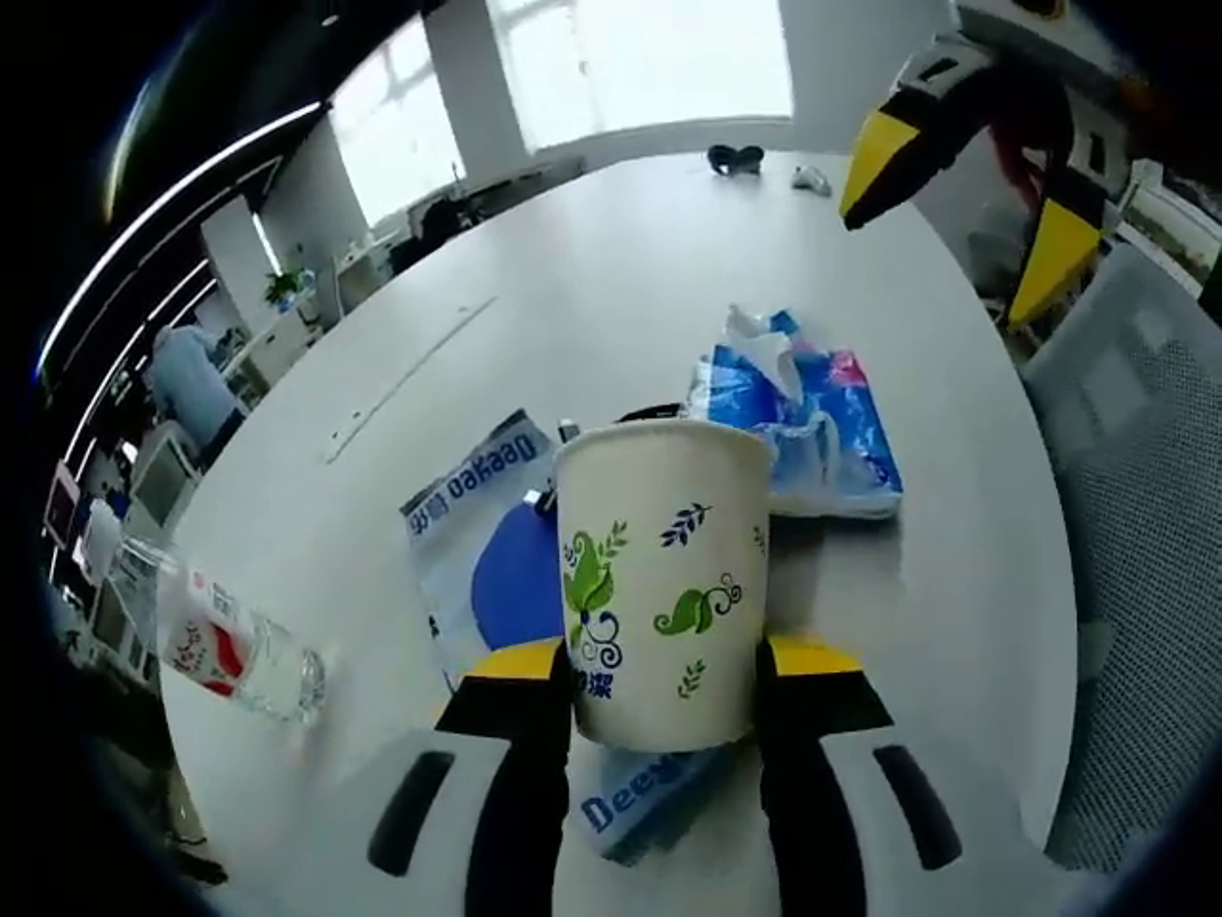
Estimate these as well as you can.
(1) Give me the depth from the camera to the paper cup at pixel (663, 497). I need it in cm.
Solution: 9.3
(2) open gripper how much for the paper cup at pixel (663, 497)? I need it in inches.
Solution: 2.1
